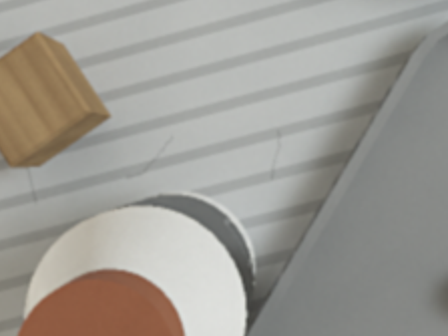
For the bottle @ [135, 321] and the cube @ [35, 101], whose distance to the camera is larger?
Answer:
the cube
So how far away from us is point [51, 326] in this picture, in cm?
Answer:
13.7 cm
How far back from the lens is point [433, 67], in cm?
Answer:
24.0 cm
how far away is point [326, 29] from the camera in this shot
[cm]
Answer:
24.5 cm
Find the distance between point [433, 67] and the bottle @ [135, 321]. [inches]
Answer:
5.7 in
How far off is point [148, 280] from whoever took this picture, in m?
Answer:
0.147 m
